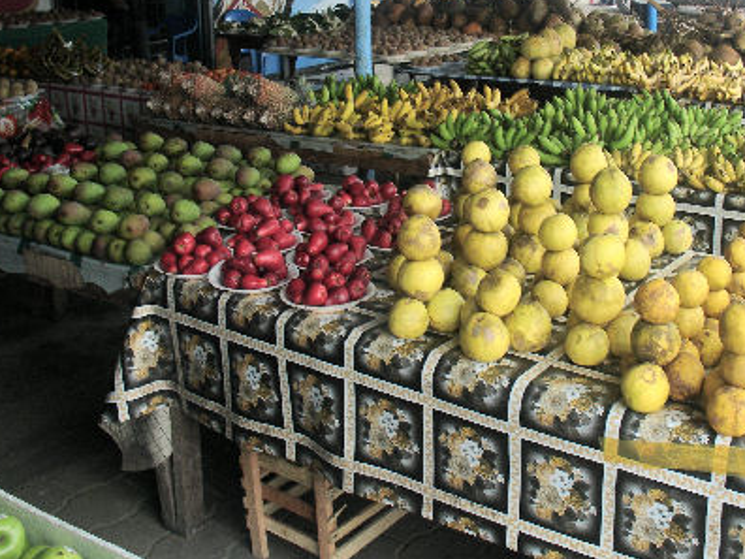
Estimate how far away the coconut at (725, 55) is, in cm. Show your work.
Opposite edges: (710, 53), (740, 58)
Actual size ≈ 25.1 cm
Size in pixels = √((740 - 710)² + (58 - 53)²) = 30 px
Focal length ≈ 950 px
Depth = focal length · actual size / size in pixels = 950 · 25.1 / 30 = 794.8 cm
